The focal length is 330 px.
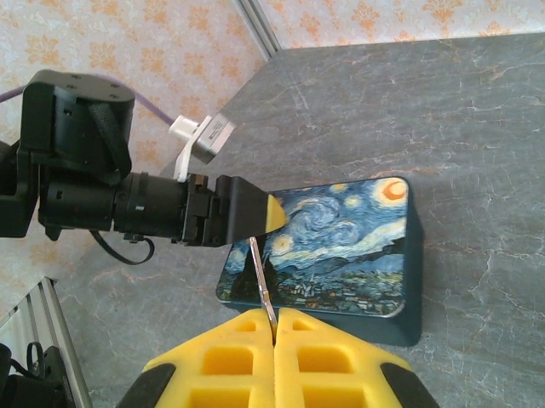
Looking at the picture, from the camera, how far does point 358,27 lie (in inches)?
24.75

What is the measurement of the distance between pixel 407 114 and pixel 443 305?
0.267 metres

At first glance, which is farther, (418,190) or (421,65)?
(421,65)

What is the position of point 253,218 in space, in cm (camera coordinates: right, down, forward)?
(-2.0, 1.5, 29.0)

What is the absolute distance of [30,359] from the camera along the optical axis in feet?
1.638

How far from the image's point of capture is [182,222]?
0.279 m

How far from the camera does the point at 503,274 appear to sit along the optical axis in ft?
0.900

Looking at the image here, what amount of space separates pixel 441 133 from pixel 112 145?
0.358 m

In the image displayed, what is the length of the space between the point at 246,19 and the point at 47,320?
744mm

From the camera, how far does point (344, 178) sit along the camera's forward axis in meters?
0.432

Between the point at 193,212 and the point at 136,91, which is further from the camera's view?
the point at 136,91

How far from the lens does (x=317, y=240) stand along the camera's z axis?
0.295 m

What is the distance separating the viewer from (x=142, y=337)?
17.00 inches

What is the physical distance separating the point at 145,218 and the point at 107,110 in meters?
0.089

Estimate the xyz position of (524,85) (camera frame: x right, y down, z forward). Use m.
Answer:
(0.288, -0.135, 0.383)

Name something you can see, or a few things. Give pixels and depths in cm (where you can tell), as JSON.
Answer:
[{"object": "box", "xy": [341, 246], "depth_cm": 27.9}, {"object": "thin silver key", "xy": [261, 274]}]

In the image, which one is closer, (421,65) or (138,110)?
(421,65)

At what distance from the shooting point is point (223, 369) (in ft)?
0.241
